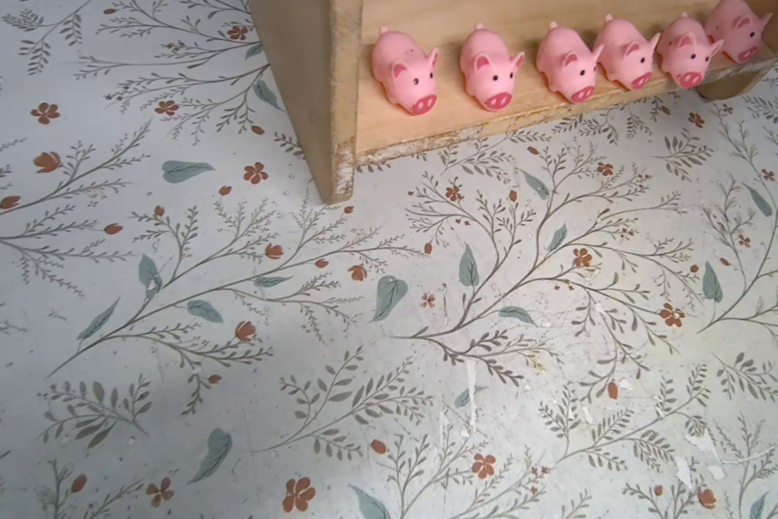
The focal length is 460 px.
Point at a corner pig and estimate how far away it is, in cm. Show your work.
Location: (688, 50)
Edge pixels: (663, 32), (707, 68)
Size in pixels = sqrt((707 - 663)^2 + (68 - 32)^2) = 57 px
Actual size ≈ 4.0 cm
Depth = focal length * actual size / size in pixels = 460 * 4.0 / 57 = 32.3 cm
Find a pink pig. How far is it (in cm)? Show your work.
Location: (402, 67)
Edge pixels: (371, 61), (434, 82)
Size in pixels = sqrt((434 - 371)^2 + (82 - 61)^2) = 66 px
Actual size ≈ 3.9 cm
Depth = focal length * actual size / size in pixels = 460 * 3.9 / 66 = 27.2 cm
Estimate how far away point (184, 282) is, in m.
0.281
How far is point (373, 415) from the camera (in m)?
0.269
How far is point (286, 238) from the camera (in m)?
0.306
